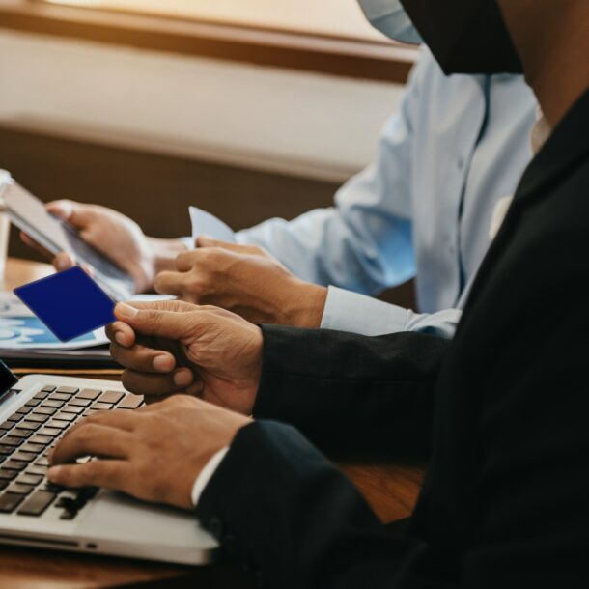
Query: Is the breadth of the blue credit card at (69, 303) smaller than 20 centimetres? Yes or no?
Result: Yes.
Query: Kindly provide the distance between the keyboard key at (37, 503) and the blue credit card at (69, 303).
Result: Approximately 21 centimetres.
